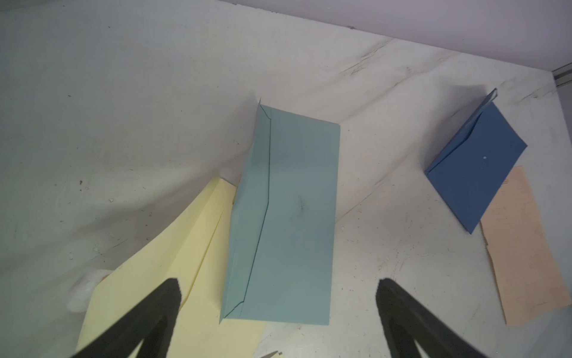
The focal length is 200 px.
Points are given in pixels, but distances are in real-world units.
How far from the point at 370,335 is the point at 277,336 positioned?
4.43 inches

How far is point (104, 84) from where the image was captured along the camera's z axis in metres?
0.208

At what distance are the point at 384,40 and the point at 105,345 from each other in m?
0.423

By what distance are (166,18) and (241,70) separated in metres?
0.101

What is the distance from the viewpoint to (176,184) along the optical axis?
209mm

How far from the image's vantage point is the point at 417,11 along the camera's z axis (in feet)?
1.005

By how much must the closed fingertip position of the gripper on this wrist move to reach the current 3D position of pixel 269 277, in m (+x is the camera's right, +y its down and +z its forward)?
(-0.013, 0.051, 0.121)

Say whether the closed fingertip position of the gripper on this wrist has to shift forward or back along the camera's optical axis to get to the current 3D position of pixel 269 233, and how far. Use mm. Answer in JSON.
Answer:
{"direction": "forward", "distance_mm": 127}

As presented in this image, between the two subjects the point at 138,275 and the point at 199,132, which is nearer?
the point at 138,275

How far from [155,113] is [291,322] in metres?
0.255

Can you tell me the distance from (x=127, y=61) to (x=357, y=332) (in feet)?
1.259

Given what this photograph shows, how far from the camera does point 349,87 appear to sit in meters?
0.287

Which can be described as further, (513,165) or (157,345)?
(513,165)

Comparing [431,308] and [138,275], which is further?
[431,308]

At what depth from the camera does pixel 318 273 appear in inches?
9.00

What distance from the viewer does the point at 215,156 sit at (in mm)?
224

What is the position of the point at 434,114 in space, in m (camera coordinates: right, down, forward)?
(0.246, -0.093, 0.321)

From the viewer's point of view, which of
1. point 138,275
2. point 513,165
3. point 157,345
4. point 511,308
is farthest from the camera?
point 513,165

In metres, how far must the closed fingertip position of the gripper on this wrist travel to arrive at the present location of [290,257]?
0.133

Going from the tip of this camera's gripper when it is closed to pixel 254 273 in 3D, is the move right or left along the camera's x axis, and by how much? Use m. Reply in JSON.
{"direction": "left", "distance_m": 0.028}

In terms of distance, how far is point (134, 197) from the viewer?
0.198 metres

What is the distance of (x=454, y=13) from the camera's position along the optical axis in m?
0.311

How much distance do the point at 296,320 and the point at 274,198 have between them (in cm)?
12.6

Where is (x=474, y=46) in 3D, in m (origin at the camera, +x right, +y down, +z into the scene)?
(0.359, -0.226, 0.373)

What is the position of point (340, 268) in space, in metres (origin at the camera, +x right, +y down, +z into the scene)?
(0.071, 0.102, 0.240)

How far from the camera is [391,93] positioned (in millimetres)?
305

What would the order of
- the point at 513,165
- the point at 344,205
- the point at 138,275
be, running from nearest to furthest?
the point at 138,275, the point at 344,205, the point at 513,165
